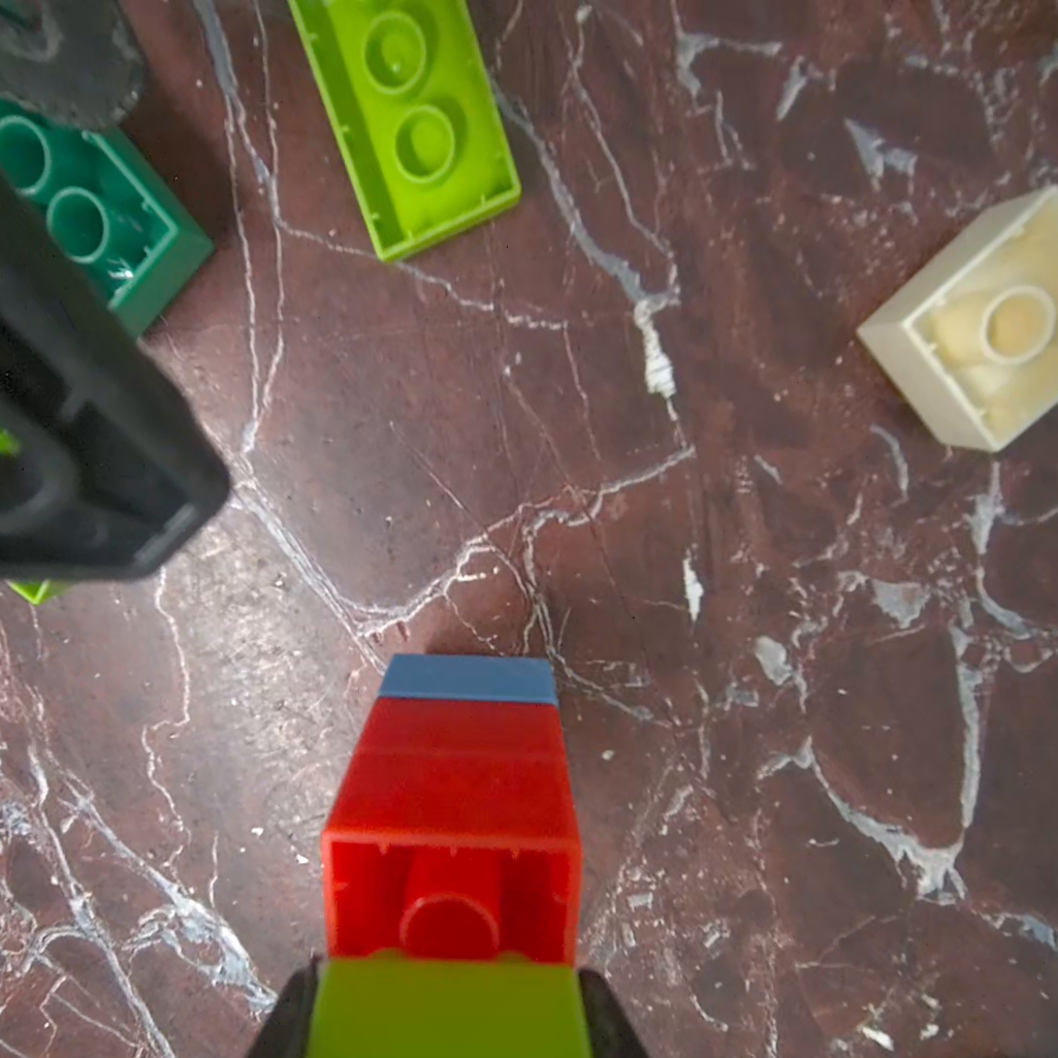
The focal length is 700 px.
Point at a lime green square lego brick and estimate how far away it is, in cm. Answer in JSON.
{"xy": [391, 54], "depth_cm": 14.1}
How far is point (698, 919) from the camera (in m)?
0.20
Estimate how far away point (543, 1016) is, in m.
0.08
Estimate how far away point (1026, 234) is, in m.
0.13
